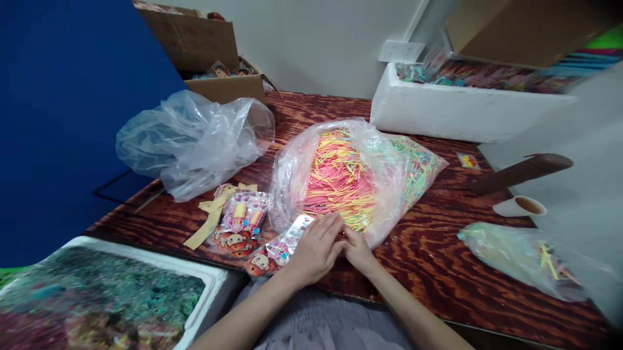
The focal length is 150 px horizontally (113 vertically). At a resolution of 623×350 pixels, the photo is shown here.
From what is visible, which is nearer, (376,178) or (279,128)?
(376,178)

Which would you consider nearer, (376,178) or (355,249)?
(355,249)

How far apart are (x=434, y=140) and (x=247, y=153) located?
2.646 feet

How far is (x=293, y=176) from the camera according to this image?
42.7 centimetres

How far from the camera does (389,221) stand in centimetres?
34.7

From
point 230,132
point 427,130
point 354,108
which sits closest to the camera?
point 230,132

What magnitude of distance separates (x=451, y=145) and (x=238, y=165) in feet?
2.917

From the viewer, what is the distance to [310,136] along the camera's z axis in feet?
1.857

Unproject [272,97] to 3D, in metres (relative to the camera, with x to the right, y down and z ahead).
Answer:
(-0.210, -0.637, 0.938)

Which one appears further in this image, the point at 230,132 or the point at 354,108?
the point at 354,108

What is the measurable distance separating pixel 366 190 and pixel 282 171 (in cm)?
25.3

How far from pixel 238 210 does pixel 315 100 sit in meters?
0.941

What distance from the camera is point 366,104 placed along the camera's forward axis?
0.933 meters

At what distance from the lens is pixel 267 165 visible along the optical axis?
554 millimetres

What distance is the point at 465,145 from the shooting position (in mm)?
668

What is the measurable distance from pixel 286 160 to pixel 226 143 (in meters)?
0.176

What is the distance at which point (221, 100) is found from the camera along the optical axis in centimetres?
52.3

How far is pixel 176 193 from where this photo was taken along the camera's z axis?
15.28 inches

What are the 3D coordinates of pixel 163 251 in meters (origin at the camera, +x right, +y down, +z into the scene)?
(-0.335, 0.238, 0.354)

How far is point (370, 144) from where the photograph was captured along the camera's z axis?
44.0 centimetres

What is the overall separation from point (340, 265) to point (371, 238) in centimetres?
10.6

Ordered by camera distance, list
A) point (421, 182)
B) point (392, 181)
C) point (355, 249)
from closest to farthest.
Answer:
1. point (355, 249)
2. point (392, 181)
3. point (421, 182)

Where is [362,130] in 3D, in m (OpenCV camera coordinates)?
(0.175, -0.185, 0.473)
